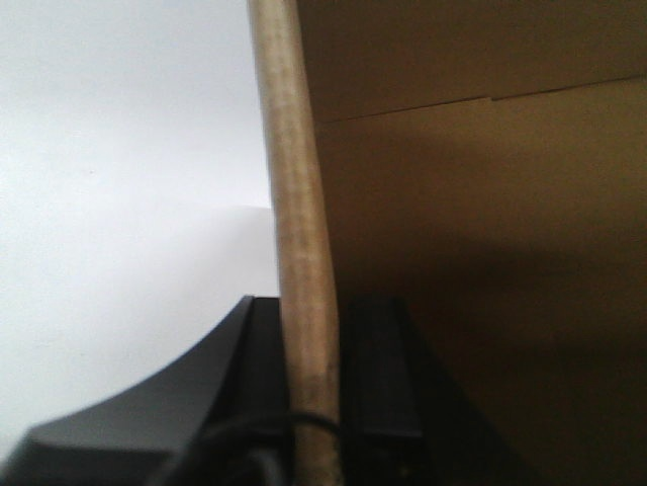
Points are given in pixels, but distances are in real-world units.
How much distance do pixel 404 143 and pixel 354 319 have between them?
0.248 meters

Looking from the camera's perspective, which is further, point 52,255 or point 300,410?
point 52,255

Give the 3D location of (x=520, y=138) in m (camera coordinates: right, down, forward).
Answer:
(0.143, -0.057, 0.344)

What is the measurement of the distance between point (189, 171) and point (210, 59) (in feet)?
0.333

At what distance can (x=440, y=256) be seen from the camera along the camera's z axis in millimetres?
329

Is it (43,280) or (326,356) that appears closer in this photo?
(326,356)

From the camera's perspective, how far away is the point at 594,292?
0.323 meters

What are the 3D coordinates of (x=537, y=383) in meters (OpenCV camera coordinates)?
(0.138, 0.099, 0.308)

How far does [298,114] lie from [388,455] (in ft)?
0.193

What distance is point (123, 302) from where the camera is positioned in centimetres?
36.3

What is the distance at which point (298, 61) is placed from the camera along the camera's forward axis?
9.6 centimetres

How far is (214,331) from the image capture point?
95 mm

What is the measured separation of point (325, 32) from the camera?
0.564ft

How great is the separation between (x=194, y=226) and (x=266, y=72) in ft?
0.980

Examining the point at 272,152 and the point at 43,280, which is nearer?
the point at 272,152

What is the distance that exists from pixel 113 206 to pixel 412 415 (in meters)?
0.349

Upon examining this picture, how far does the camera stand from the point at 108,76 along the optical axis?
407 millimetres

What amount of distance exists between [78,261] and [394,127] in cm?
24.7

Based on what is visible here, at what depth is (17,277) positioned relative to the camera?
360 millimetres

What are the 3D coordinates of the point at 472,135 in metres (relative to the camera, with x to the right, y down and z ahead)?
(0.110, -0.058, 0.341)

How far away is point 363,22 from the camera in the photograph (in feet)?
0.565
